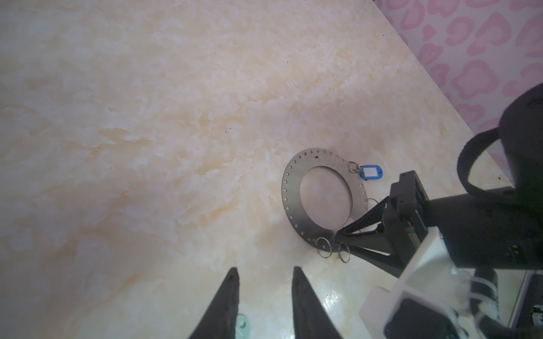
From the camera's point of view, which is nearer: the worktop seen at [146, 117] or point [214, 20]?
the worktop seen at [146, 117]
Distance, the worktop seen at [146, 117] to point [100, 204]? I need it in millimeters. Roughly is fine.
104 mm
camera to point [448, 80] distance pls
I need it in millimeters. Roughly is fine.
545 mm
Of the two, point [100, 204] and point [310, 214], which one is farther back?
point [310, 214]
